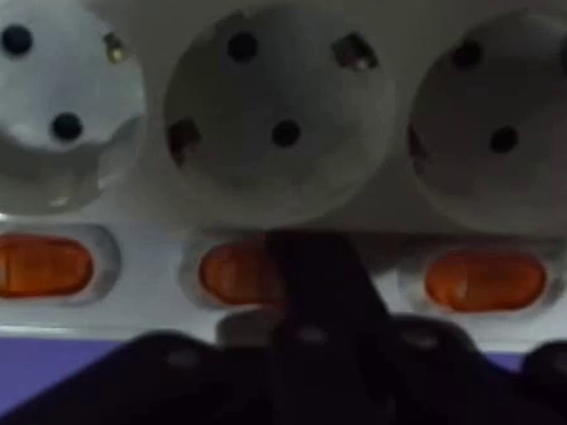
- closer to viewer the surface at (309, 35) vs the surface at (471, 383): surface at (471, 383)
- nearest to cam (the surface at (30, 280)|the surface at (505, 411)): surface at (505, 411)
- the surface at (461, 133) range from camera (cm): 19
